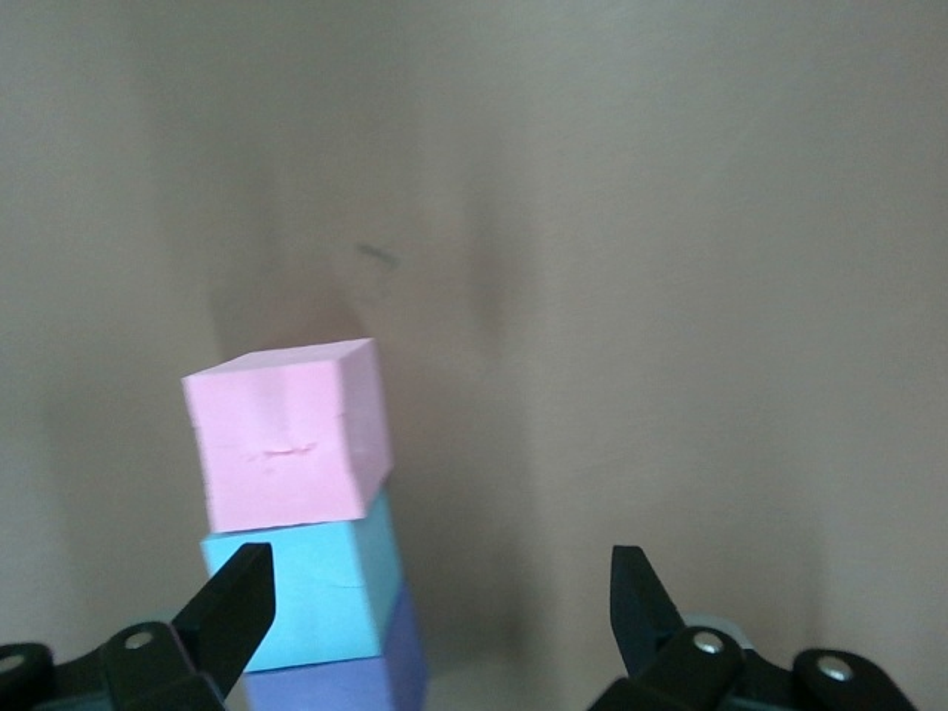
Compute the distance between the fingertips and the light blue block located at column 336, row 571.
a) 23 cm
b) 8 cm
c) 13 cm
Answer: b) 8 cm
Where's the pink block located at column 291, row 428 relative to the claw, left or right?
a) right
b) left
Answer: b) left
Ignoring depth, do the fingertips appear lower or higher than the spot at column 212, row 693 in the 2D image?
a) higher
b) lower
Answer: a) higher
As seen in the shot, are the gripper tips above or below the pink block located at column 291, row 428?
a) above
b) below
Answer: b) below
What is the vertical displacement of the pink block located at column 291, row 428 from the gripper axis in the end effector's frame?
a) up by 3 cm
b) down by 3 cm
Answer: a) up by 3 cm
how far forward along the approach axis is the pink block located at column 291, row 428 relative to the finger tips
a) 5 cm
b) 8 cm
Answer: a) 5 cm
